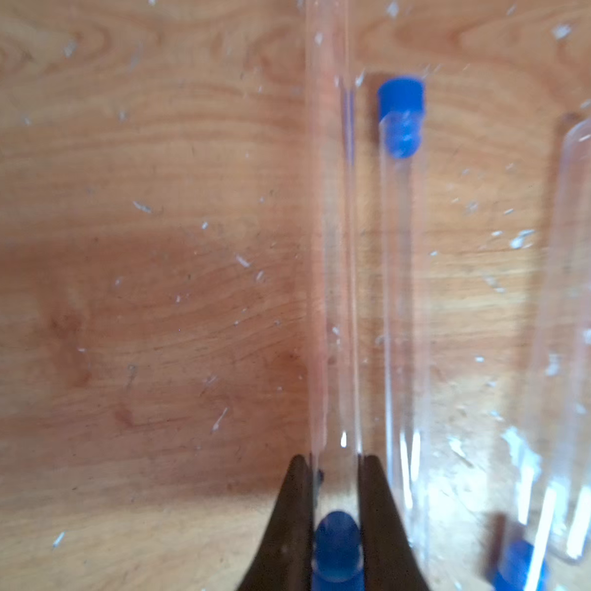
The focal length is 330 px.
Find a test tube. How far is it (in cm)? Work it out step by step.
Location: (403, 91)
Edges: (383, 324), (427, 323)
Apparent span = √((427 - 383)² + (324 - 323)²) = 44 px
Physical span ≈ 1.6 cm
Depth = focal length × physical span / apparent span = 330 × 1.6 / 44 = 12.0 cm
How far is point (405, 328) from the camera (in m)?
0.120
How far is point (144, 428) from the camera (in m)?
0.116
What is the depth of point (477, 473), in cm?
12.1
